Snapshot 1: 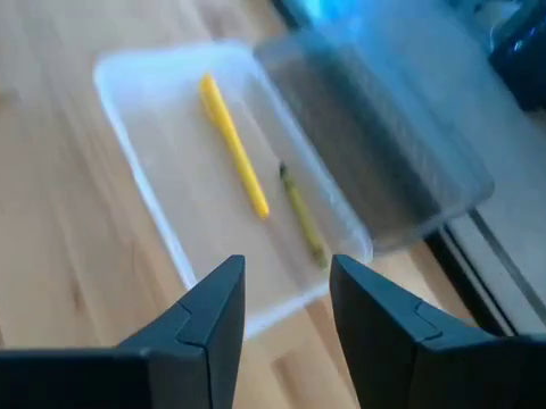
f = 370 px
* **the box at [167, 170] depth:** 27.3 centimetres
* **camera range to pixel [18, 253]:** 21.1 centimetres
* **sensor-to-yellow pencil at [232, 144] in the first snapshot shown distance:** 30.0 centimetres
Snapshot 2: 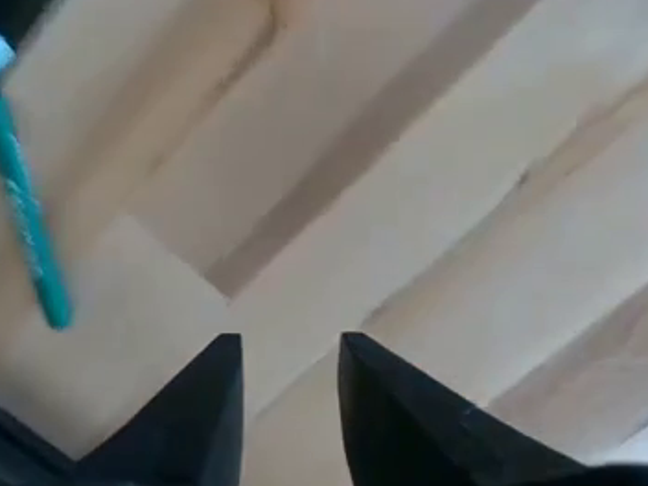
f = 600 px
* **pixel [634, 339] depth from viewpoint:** 22.4 centimetres
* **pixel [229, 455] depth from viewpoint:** 7.9 centimetres
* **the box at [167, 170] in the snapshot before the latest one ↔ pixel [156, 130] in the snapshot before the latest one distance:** 3.8 centimetres
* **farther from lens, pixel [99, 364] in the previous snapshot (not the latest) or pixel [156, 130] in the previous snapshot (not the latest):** pixel [156, 130] in the previous snapshot (not the latest)
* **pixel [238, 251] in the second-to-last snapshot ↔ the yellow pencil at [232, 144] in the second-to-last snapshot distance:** 9.1 centimetres
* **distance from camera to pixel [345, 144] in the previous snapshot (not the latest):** 33.9 centimetres
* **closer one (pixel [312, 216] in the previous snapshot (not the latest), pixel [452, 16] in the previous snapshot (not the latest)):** pixel [312, 216] in the previous snapshot (not the latest)
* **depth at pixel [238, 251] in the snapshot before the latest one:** 26.3 centimetres
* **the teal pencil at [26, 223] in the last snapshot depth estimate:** 19.1 centimetres
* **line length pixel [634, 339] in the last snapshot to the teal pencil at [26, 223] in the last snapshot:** 21.4 centimetres
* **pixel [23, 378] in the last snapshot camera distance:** 21.6 centimetres
